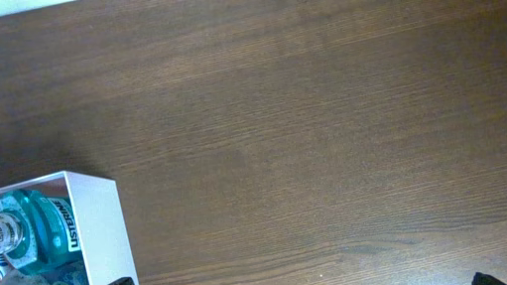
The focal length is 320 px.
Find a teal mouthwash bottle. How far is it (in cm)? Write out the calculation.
Location: (28, 231)
Endpoints: (30, 191), (30, 274)
Size in pixels = 274 - 191 = 83 px
Physical size ≈ 7.4 cm
Distance = focal length * physical size / size in pixels = 320 * 7.4 / 83 = 28.5 cm
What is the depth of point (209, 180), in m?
0.410
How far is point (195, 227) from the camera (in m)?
0.403
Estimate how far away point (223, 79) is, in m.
0.427
